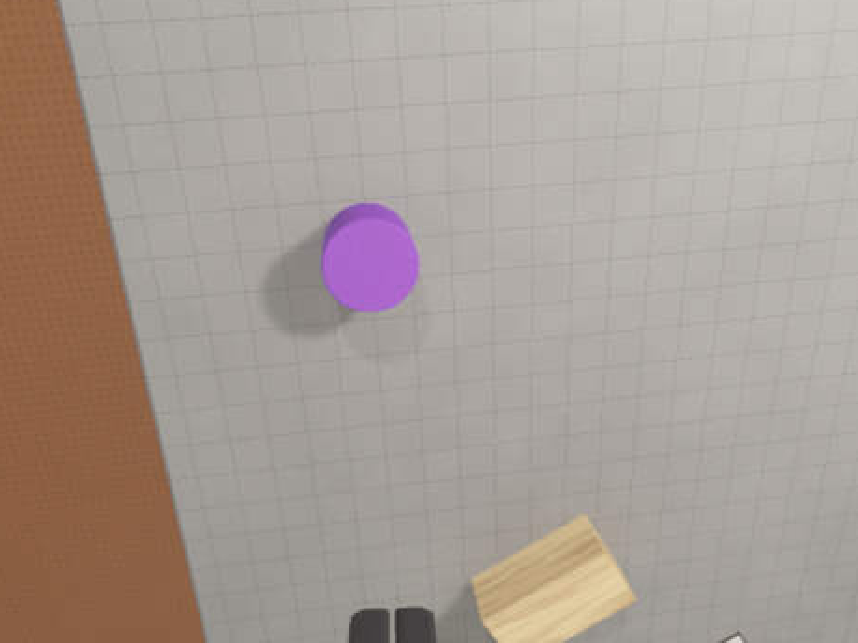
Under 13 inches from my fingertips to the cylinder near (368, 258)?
Yes
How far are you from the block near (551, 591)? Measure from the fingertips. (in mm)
264 millimetres
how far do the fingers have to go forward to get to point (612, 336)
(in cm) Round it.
22 centimetres
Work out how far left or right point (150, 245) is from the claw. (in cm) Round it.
Left: 10 centimetres
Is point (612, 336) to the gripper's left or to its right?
Right
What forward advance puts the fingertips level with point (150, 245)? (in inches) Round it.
8 inches
